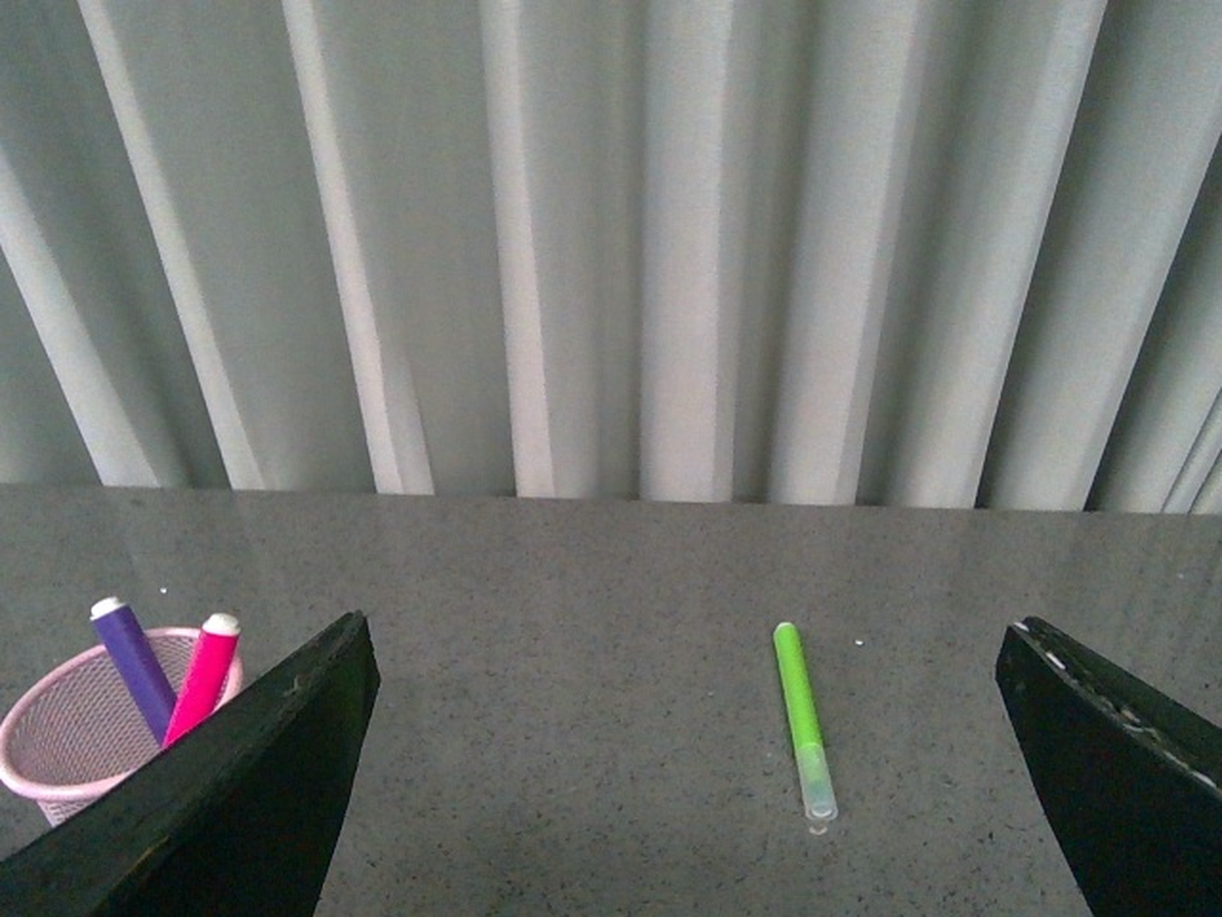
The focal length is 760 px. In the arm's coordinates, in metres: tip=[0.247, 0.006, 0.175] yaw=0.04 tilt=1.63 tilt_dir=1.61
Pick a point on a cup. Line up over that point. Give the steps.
Cup: pixel (79, 738)
Where the gripper would land: below the picture
Offset right in the picture ≈ -0.253 m
Offset up in the picture ≈ 0.165 m
Picture right, in the arm's axes = (cos(yaw), sin(yaw)) = (cos(0.04), sin(0.04)) = (0.999, 0.040)
Picture up, in the arm's axes = (-sin(yaw), cos(yaw)) = (-0.040, 0.999)
Move = offset right × picture right + offset up × picture up = -0.253 × (0.999, 0.040) + 0.165 × (-0.040, 0.999) = (-0.259, 0.155) m
New position = tip + move = (0.247, 0.006) + (-0.259, 0.155) = (-0.012, 0.161) m
Length of the move = √((-0.259)² + 0.155²) = 0.302 m
Lined up to begin with (within 0.02 m)? 0.302 ≥ 0.02, so no
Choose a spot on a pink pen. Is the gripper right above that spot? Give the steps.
Pink pen: pixel (197, 671)
Where the gripper would land: below the picture
Offset right in the picture ≈ -0.190 m
Offset up in the picture ≈ 0.169 m
Picture right, in the arm's axes = (cos(yaw), sin(yaw)) = (cos(0.04), sin(0.04)) = (0.999, 0.040)
Picture up, in the arm's axes = (-sin(yaw), cos(yaw)) = (-0.040, 0.999)
Move = offset right × picture right + offset up × picture up = -0.190 × (0.999, 0.040) + 0.169 × (-0.040, 0.999) = (-0.197, 0.161) m
New position = tip + move = (0.247, 0.006) + (-0.197, 0.161) = (0.050, 0.167) m
Length of the move = √((-0.197)² + 0.161²) = 0.254 m
Lined up (within 0.02 m)? 0.254 ≥ 0.02, so no
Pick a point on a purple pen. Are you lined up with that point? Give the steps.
Purple pen: pixel (132, 663)
Where the gripper would land: below the picture
Offset right in the picture ≈ -0.228 m
Offset up in the picture ≈ 0.182 m
Picture right, in the arm's axes = (cos(yaw), sin(yaw)) = (cos(0.04), sin(0.04)) = (0.999, 0.040)
Picture up, in the arm's axes = (-sin(yaw), cos(yaw)) = (-0.040, 0.999)
Move = offset right × picture right + offset up × picture up = -0.228 × (0.999, 0.040) + 0.182 × (-0.040, 0.999) = (-0.235, 0.173) m
New position = tip + move = (0.247, 0.006) + (-0.235, 0.173) = (0.012, 0.179) m
Length of the move = √((-0.235)² + 0.173²) = 0.292 m
Lined up (within 0.02 m)? 0.292 ≥ 0.02, so no
